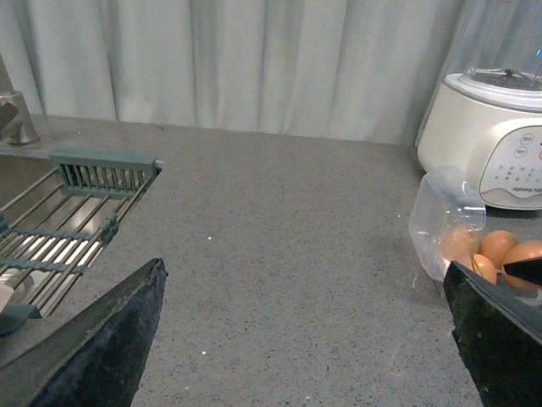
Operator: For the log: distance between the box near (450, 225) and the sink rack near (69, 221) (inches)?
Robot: Best guess: 22.8 in.
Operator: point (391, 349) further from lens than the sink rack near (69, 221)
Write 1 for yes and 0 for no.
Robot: 0
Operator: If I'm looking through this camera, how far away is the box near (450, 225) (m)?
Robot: Somewhere near 0.336 m.
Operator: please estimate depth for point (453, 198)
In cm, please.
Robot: Close to 33.5 cm.
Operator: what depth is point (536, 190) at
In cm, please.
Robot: The camera is 49.3 cm from point (536, 190).
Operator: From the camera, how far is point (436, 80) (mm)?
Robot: Close to 672 mm.
